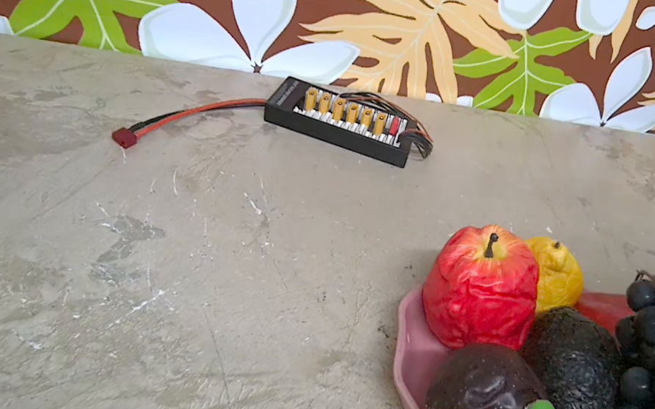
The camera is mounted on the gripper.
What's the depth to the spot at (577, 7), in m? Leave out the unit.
0.603

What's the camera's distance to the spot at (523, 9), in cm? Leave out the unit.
59.8

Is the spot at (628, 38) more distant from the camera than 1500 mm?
nope

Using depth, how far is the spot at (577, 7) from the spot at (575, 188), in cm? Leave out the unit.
23.9

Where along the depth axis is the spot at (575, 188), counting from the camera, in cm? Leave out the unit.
51.2

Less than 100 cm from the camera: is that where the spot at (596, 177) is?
yep

